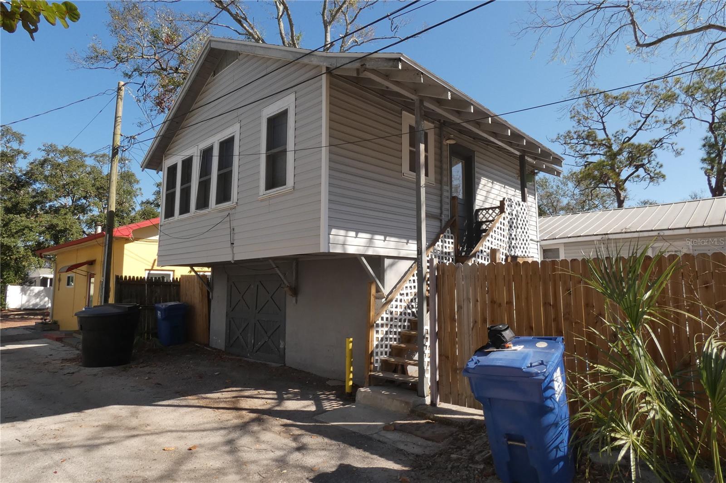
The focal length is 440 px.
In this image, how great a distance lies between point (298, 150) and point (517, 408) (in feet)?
18.3

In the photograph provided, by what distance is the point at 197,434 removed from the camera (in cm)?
555

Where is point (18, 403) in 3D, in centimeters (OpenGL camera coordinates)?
(-558, -264, -711)

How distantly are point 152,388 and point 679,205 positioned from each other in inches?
644

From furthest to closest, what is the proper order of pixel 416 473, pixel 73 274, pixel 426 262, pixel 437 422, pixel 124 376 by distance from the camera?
pixel 73 274, pixel 124 376, pixel 426 262, pixel 437 422, pixel 416 473

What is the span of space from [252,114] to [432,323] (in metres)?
5.80

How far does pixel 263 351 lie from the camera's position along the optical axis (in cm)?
1048

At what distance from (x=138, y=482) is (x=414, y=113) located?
7354 mm

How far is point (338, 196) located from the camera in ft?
23.4

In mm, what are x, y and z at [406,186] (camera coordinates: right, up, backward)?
(852, 1083, -8617)

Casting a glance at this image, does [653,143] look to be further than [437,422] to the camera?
Yes

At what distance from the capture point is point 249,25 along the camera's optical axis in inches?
749

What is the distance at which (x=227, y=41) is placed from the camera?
934cm

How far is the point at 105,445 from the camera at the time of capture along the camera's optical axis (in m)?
5.18

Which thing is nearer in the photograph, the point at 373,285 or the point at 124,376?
the point at 373,285

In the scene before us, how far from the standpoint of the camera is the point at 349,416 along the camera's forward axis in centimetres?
609

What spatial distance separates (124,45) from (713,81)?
24041 mm

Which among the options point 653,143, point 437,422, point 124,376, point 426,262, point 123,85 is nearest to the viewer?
point 437,422

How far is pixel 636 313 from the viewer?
3.28m

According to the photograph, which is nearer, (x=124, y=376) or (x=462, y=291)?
(x=462, y=291)

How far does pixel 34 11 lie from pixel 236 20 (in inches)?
722

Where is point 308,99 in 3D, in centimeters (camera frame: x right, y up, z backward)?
(-93, 244, -752)

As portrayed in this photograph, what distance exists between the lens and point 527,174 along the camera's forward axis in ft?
40.4
